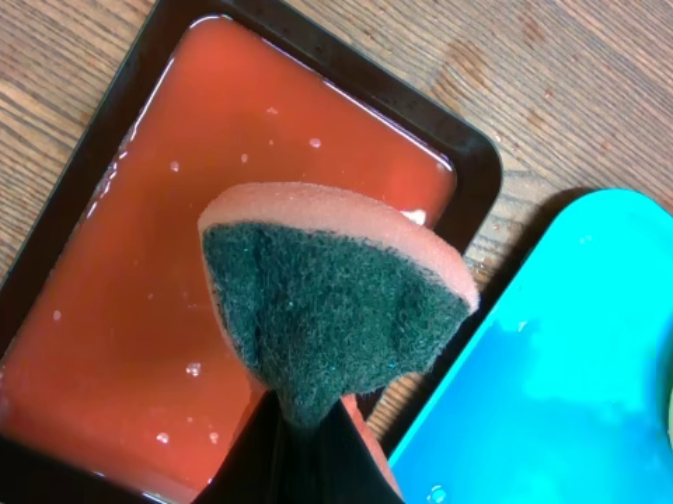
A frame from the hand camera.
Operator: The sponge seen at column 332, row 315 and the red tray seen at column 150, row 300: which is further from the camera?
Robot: the red tray
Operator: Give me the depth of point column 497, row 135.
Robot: around 281mm
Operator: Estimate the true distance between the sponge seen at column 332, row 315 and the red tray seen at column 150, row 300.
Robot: around 191mm
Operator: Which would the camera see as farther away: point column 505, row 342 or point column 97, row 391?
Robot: point column 505, row 342
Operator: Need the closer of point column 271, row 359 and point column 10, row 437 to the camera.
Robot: point column 271, row 359
